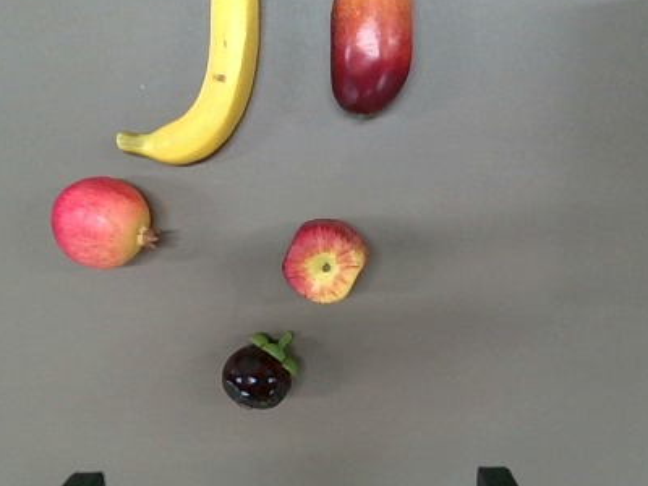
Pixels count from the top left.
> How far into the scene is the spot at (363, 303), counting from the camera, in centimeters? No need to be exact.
57 centimeters
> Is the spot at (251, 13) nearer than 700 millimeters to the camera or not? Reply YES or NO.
YES
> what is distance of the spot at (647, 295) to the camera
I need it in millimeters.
556 millimeters
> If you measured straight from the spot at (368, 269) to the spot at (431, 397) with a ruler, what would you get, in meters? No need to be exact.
0.14 meters
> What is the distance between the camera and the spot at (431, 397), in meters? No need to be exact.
0.59 meters
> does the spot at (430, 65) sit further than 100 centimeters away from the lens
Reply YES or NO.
NO
